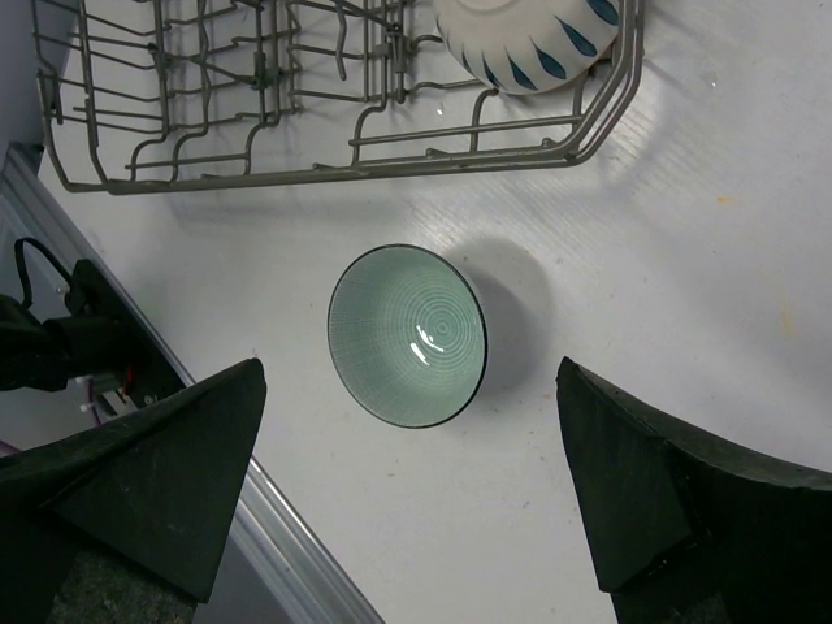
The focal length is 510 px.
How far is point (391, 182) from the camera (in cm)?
36.9
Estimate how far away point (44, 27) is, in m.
0.556
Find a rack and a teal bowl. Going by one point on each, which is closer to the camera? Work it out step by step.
Rack: at (203, 94), depth ≈ 44.4 cm
Teal bowl: at (406, 325), depth ≈ 35.5 cm
Depths: 35.5 < 44.4
Answer: teal bowl
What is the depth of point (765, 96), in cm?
25.5
